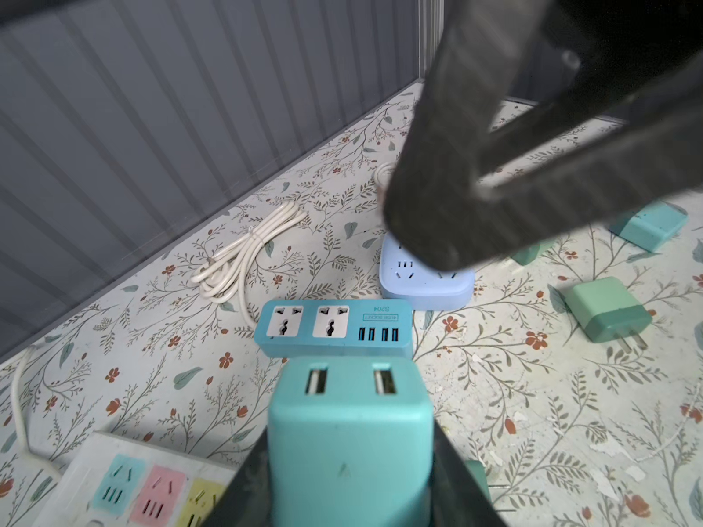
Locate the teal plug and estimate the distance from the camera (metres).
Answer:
(349,424), 0.068 metres

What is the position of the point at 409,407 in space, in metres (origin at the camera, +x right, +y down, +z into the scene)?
(0.014, 0.032, 0.070)

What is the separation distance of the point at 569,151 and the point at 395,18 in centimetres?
71.4

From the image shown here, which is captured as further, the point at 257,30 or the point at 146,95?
the point at 257,30

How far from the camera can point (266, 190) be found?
1.691 feet

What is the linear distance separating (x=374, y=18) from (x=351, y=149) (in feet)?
0.821

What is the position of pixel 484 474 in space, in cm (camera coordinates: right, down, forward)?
(9.1, 13.6, 20.3)

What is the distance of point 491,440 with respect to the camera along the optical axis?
0.771 ft

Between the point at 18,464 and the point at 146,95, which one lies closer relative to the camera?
the point at 18,464

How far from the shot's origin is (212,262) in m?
0.375

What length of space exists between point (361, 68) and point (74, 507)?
70.8cm

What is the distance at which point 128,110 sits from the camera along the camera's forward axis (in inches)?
15.50

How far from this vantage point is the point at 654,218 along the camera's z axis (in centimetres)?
29.9

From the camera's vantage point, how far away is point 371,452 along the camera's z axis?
0.227 ft

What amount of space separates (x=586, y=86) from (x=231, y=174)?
1.744 ft

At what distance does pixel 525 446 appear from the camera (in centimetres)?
22.9

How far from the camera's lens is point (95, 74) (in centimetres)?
35.8

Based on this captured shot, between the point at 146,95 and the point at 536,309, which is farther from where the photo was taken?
the point at 146,95
